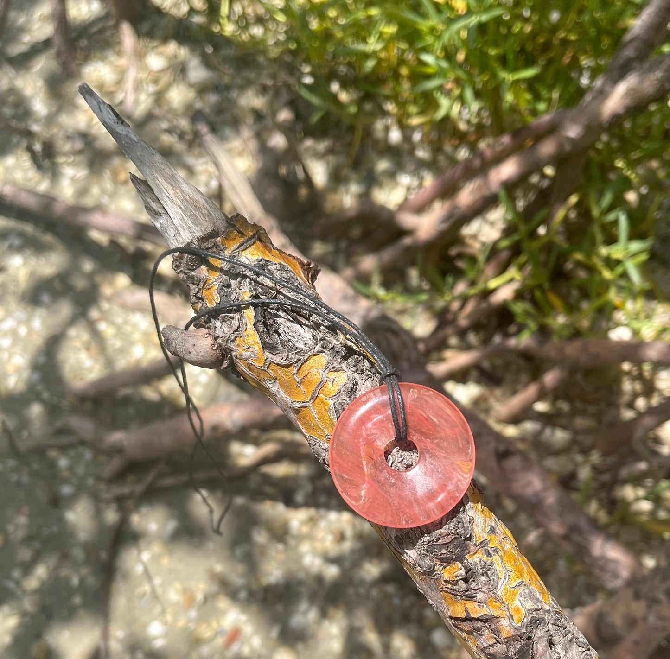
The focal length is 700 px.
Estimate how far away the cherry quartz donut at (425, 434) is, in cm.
19.5
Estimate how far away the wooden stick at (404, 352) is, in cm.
31.0
